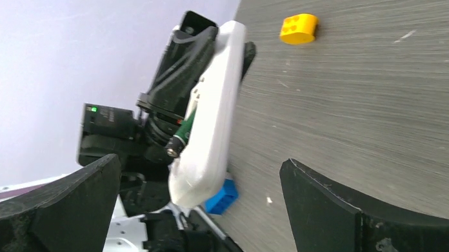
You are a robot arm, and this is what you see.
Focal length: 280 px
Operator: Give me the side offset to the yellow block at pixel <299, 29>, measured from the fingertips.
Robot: right by 6.0 inches
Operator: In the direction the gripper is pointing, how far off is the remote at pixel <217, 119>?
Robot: about 0.7 inches
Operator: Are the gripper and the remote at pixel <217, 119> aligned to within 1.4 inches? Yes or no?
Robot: yes
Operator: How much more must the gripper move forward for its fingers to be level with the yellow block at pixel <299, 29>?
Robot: about 13.0 inches
